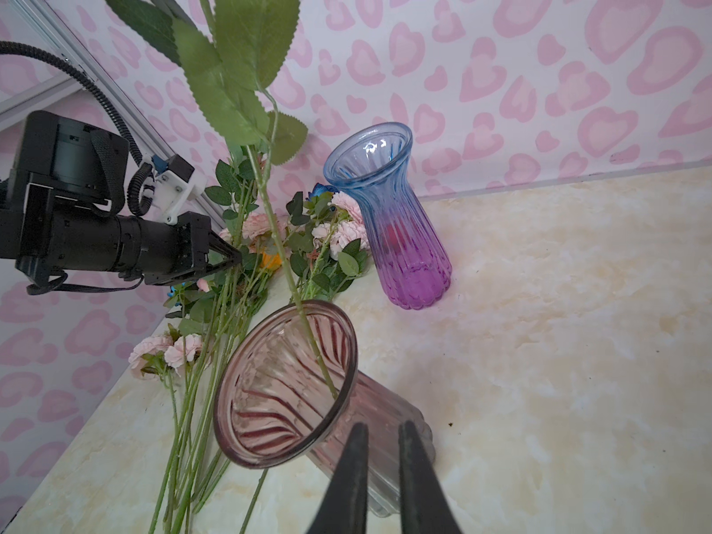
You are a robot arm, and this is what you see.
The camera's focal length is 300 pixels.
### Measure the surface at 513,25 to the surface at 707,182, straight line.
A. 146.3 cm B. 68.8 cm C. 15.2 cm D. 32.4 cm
D. 32.4 cm

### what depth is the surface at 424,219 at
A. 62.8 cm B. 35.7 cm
B. 35.7 cm

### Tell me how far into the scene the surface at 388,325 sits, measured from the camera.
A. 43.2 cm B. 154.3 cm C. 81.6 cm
A. 43.2 cm

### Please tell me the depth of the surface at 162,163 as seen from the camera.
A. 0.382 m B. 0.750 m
A. 0.382 m

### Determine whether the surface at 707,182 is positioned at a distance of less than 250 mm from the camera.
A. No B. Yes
A. No

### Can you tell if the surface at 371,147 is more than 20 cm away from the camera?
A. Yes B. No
A. Yes

